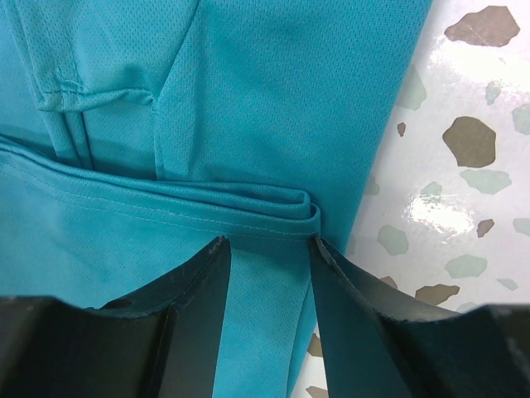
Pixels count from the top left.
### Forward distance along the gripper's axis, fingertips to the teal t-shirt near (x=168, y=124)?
Something like 3.0 cm.

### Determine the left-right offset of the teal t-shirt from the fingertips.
Looks like 4.2 cm left.

